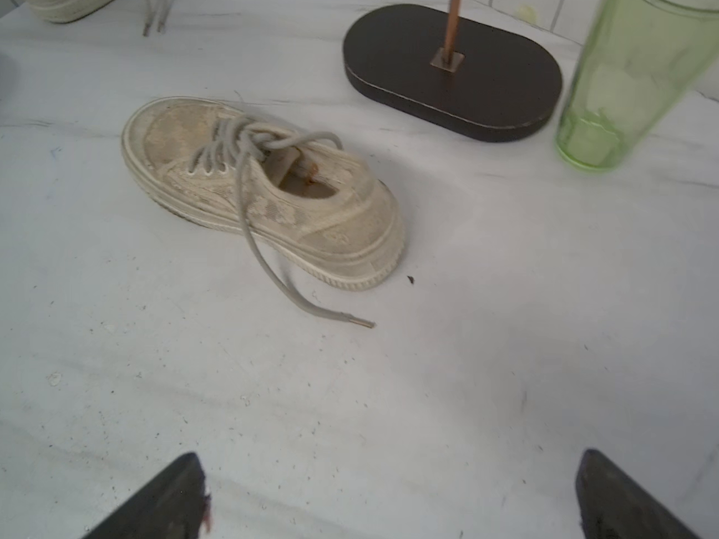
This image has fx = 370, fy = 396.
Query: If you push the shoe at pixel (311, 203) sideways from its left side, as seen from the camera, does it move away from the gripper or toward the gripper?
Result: toward the gripper
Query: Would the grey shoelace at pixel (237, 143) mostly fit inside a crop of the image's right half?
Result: no
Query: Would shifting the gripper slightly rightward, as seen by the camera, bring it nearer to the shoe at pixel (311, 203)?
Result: no
